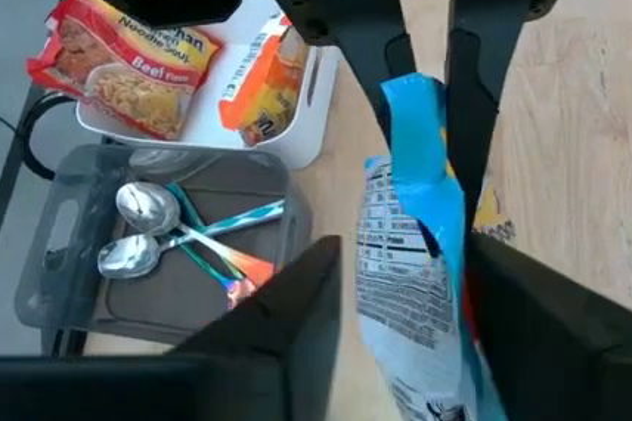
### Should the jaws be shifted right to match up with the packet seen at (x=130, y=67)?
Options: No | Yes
No

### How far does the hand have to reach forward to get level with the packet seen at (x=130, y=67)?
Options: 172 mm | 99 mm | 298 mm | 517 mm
298 mm

